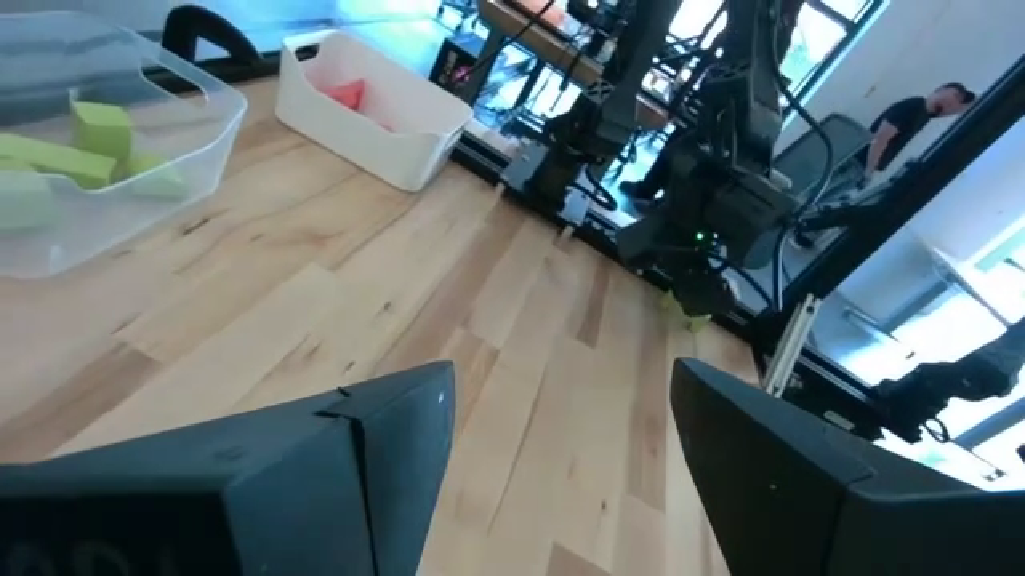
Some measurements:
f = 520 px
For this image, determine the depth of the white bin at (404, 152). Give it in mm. Around 553 mm.
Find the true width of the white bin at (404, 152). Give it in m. 0.194 m
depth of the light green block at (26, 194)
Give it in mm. It's about 266 mm away.
